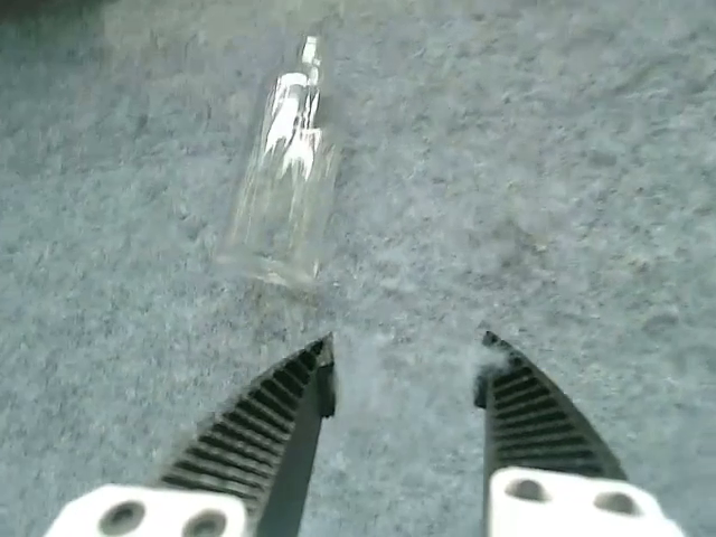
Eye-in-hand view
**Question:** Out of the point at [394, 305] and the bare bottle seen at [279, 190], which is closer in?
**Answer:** the point at [394, 305]

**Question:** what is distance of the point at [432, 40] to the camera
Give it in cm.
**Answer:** approximately 23.3 centimeters

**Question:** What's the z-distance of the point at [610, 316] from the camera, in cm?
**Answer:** approximately 17.2 centimeters

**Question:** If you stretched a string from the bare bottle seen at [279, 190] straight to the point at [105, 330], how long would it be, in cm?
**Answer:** approximately 10.5 centimeters

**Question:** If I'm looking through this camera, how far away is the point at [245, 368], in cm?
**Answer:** approximately 21.0 centimeters

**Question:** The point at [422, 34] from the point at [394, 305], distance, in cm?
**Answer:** approximately 13.0 centimeters

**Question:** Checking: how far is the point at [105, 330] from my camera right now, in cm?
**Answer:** approximately 23.9 centimeters

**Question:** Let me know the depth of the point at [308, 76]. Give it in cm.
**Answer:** approximately 25.0 centimeters

